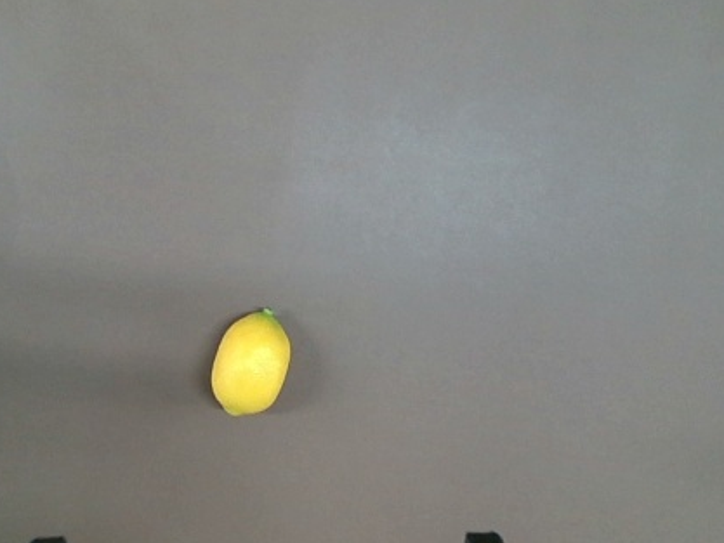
Measured from the camera, the spot at (712,472) is 0.633 meters away.
The camera sees the spot at (264,498) at a depth of 0.602 meters.
The straight-line distance between the spot at (73,455) and the spot at (264,498) is 0.178 meters.
The distance between the lens and the spot at (23,327) is 0.574 meters.
